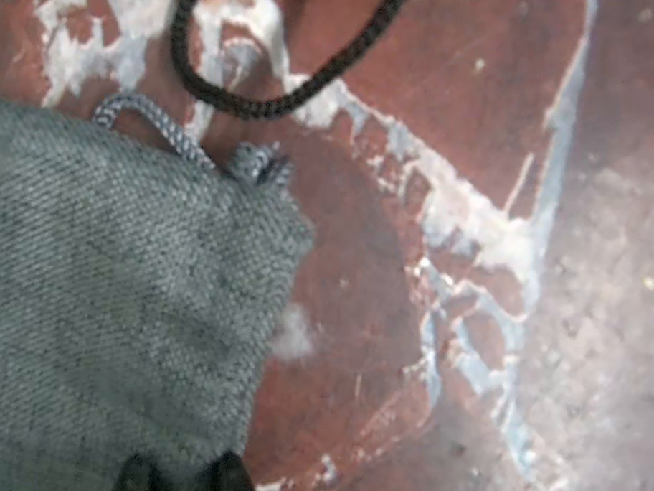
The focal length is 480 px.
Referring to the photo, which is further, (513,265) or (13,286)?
(513,265)

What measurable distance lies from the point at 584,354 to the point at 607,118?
4.0 cm

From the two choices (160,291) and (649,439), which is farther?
(649,439)

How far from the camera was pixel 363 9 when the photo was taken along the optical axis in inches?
3.66

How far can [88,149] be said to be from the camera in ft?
0.258

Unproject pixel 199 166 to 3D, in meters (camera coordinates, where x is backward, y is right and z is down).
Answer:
(-0.084, -0.023, -0.013)

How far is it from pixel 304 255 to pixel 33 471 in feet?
0.220

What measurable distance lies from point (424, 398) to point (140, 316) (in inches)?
2.22

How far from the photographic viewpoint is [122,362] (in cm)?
8.5

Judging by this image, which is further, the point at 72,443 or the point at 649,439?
the point at 649,439

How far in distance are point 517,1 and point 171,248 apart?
2.94 inches

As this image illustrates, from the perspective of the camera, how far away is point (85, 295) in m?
0.083

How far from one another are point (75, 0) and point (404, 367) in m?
0.094

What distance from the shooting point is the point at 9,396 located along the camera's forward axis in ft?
0.278

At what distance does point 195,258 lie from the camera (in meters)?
0.083

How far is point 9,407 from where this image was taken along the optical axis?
0.279 ft

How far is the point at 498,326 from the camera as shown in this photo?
10.5cm

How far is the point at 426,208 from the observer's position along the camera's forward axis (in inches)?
3.93

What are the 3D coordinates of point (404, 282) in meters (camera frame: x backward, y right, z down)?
(-0.101, 0.013, 0.006)

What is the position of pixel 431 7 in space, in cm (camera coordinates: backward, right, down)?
(-9.5, 1.8, -4.1)

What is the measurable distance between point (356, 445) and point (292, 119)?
0.200 ft
